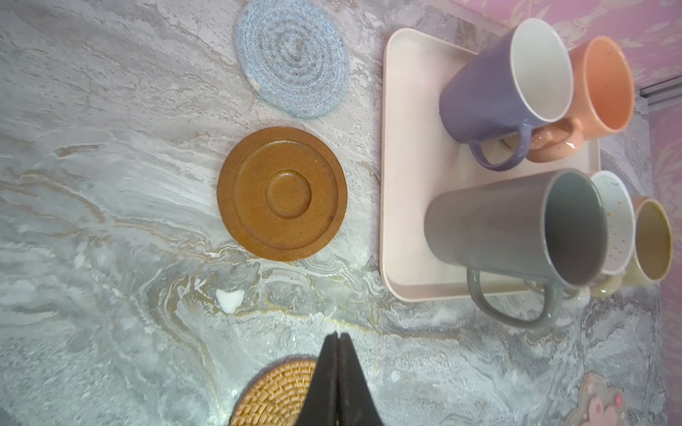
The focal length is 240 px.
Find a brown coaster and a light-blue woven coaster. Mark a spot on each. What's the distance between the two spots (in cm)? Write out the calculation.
Brown coaster: pixel (282, 192), depth ~ 20.9 cm
Light-blue woven coaster: pixel (292, 55), depth ~ 21.9 cm
Gap across the image ~ 11.8 cm
Depth gap = 21.9 - 20.9 = 1.0 cm
Distance = sqrt(gap across the image**2 + depth gap**2) = sqrt(11.8**2 + 1.0**2) = 11.8 cm
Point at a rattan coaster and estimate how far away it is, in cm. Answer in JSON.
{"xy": [271, 403], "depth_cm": 19.6}
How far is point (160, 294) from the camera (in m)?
0.18
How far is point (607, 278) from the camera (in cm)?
25.0
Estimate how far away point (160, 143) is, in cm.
18.6
